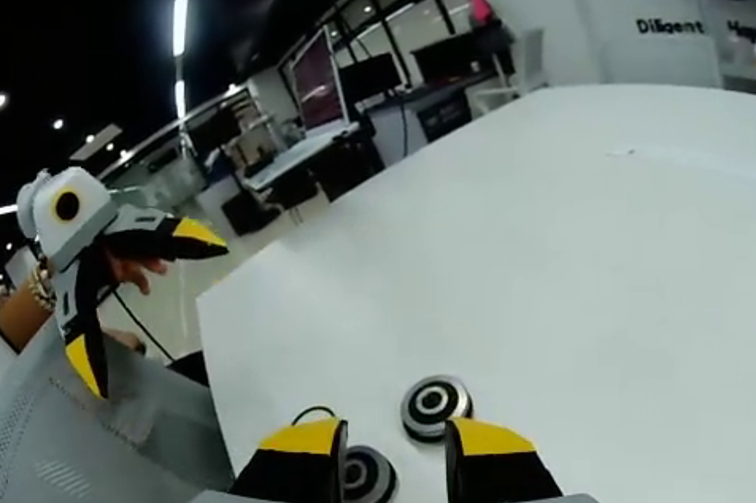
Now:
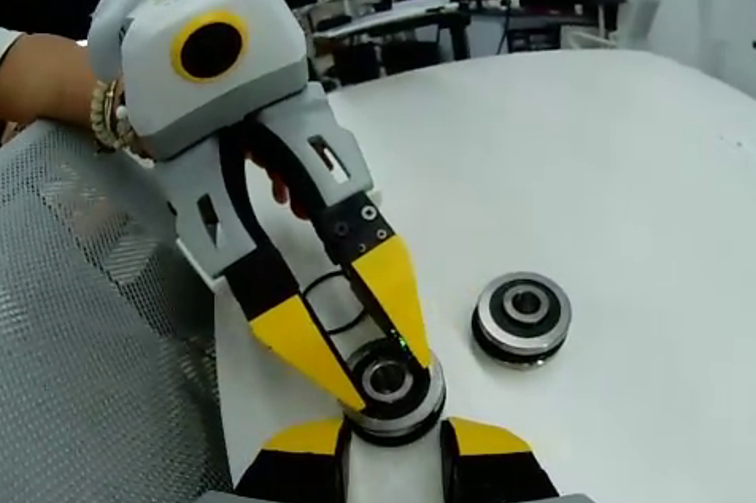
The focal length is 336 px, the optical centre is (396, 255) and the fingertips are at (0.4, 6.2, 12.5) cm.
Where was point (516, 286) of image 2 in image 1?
[424, 390]
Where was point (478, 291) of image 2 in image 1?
[401, 399]
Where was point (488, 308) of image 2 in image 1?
[408, 412]
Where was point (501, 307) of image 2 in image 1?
[415, 409]
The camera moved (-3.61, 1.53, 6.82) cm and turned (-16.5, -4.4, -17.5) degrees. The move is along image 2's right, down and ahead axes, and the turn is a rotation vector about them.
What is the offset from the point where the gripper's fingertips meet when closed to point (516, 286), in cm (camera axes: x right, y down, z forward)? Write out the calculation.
In image 1: (424, 390)
Lens distortion: too large to triangulate
Depth by eye: about 14.0 cm
Right of the camera: about 5.3 cm
Down from the camera: about 1.4 cm
Offset = (right, down, depth) - fingertips = (5.3, 1.4, 14.0) - (0.4, 6.2, 12.5) = (4.9, -4.8, 1.5) cm
Between the fingers? no
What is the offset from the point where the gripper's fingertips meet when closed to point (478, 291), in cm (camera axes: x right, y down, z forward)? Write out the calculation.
In image 1: (401, 399)
Lens distortion: small
Corrected for the turn = (401, 399) rotated by (16.5, 4.4, 17.5) degrees = (399, 295)
Parallax in x = 399 - 478 = -79 px
Pixels from centre = 399 - 396 = 3 px
Depth = (focal length * move right - pixels from centre * move ahead) / parallax = (336 * (-3.61) - 3 * 6.82) / (-79) = (-1212.96 - 20.46) / (-79) = -1233.42 / (-79) = 15.6 cm
Right of the camera = (x - centre x) * depth / focal length = (478 - 396) * 15.6 / 336 = 3.8 cm
Down from the camera = (y - centre y) * depth / focal length = (291 - 255) * 15.6 / 336 = 1.7 cm
Offset = (right, down, depth) - fingertips = (3.8, 1.7, 15.6) - (0.4, 6.2, 12.5) = (3.4, -4.5, 3.1) cm
Between the fingers? no
